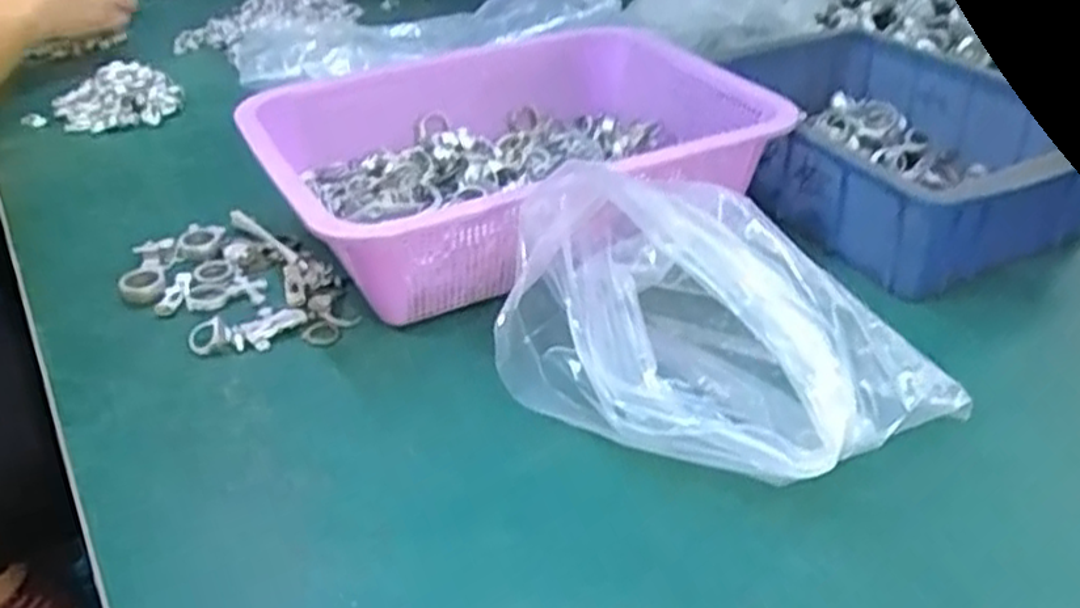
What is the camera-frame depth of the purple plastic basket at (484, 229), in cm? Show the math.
Edge pixels: (295, 211), (799, 111)
Physical span across the view ≈ 33.7 cm
Span in pixels = √((799 − 295)² + (211 − 111)²) = 514 px
Focal length ≈ 910 px
Distance from the camera = focal length × physical span / span in pixels = 910 × 33.7 / 514 = 59.7 cm
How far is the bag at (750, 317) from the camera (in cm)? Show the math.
Edge pixels: (511, 290), (972, 407)
Physical span across the view ≈ 22.2 cm
Span in pixels = √((972 − 511)² + (407 − 290)²) = 476 px
Distance from the camera = focal length × physical span / span in pixels = 910 × 22.2 / 476 = 42.4 cm
